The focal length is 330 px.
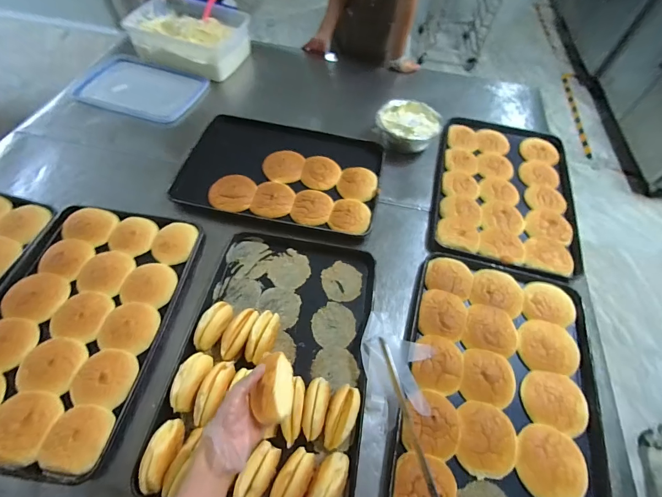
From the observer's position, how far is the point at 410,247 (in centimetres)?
90.3

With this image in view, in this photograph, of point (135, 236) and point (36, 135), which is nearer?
point (135, 236)

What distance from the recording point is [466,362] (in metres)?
0.74

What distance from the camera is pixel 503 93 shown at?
4.120 ft

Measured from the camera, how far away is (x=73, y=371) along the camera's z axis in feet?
2.25

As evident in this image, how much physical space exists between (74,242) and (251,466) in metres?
0.69

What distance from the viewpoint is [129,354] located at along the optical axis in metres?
0.70

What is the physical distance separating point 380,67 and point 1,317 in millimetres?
1453

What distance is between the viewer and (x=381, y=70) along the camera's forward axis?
138.7cm

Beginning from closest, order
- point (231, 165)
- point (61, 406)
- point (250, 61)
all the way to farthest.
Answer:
point (61, 406) < point (231, 165) < point (250, 61)

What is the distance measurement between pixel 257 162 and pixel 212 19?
0.72m

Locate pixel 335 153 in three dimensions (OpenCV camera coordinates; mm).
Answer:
(15, -306, 1071)

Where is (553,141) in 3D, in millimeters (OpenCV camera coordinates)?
(723, -347, 1080)

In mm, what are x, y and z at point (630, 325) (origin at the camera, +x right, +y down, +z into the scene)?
(1433, 371, 1594)

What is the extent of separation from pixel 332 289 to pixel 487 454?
46.2 cm

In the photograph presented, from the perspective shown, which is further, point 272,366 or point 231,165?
point 231,165

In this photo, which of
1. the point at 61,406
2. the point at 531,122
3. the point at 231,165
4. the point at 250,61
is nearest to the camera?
the point at 61,406

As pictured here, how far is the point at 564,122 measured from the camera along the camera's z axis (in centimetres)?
228.1

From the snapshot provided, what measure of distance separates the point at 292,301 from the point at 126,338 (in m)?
0.37

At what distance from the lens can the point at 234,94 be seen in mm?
1275

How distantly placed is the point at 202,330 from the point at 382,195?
60.4 centimetres

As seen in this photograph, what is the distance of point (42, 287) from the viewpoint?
0.77m

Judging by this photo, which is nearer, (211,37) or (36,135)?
(36,135)
